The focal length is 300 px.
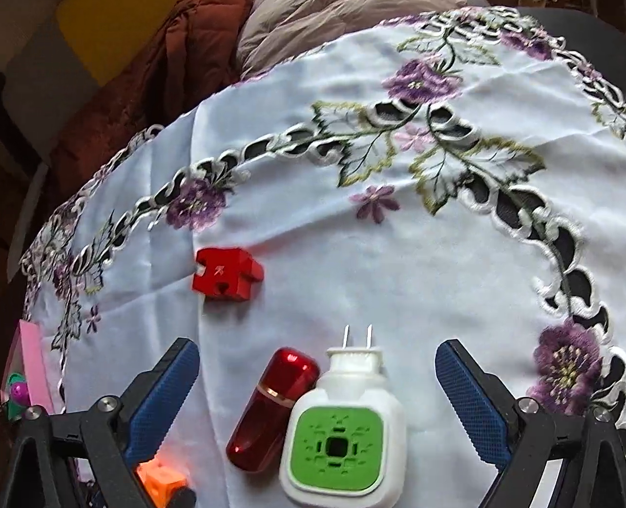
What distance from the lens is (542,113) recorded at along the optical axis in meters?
0.16

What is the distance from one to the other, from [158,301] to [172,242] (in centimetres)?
4.9

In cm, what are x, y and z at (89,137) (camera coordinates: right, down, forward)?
(-50.4, -26.2, 50.0)

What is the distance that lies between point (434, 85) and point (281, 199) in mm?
155

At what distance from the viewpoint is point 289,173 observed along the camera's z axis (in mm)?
209

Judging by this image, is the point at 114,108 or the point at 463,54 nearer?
the point at 463,54

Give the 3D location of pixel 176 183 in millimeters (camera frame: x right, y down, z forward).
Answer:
(-124, -64, 248)

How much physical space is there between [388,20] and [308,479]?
1.470 feet

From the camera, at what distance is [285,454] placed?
10.0cm

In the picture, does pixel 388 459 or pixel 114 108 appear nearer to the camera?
pixel 388 459

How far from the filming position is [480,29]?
214 millimetres

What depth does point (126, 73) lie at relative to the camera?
0.52 m

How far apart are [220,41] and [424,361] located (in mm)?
530

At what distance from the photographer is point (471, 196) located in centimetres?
15.9

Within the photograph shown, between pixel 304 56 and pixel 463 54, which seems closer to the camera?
pixel 463 54

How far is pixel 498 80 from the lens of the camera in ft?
0.60

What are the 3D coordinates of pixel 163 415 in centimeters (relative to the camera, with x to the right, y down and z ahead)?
(-4.8, 5.1, 7.7)

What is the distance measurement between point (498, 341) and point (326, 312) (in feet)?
0.31

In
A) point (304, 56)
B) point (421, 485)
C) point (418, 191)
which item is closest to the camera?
point (421, 485)

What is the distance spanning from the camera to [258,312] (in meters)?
0.18

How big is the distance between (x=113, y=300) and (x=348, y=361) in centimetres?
21.4

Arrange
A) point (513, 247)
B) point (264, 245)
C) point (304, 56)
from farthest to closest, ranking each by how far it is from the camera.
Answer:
point (304, 56)
point (264, 245)
point (513, 247)

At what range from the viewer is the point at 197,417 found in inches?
6.27
